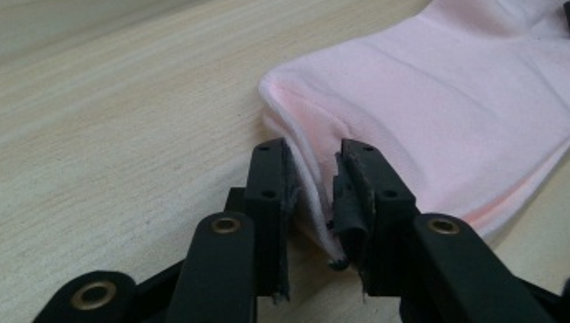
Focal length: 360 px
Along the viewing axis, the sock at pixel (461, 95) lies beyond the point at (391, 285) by 2.3 in.
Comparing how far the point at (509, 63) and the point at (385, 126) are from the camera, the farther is the point at (509, 63).
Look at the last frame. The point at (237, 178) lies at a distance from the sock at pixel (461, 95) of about 3.5 in.
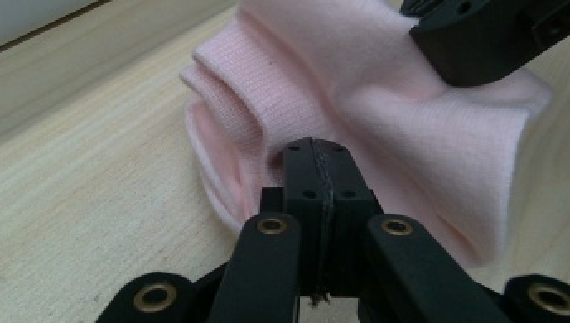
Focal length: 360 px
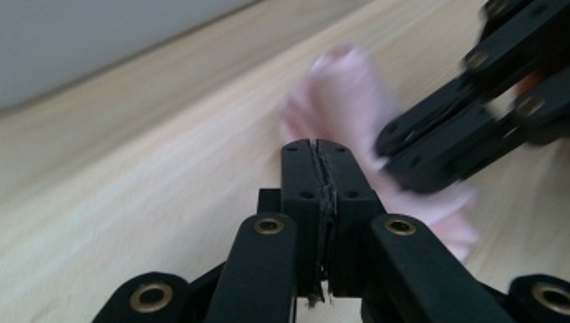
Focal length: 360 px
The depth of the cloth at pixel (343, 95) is 4.8 in.
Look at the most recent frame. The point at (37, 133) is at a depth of 5.6 in.
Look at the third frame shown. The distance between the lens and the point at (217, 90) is 6.9 in.
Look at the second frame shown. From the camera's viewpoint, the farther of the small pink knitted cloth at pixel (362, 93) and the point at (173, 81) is the point at (173, 81).
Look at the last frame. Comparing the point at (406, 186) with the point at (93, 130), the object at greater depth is the point at (93, 130).
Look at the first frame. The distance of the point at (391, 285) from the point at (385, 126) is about 2.2 in.
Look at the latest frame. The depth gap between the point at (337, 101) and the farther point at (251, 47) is 3.0 in.
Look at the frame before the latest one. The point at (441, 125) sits 2.8 in from the camera.
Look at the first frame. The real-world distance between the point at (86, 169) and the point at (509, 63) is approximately 6.7 in.
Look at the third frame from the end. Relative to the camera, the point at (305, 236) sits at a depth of 3.7 in.
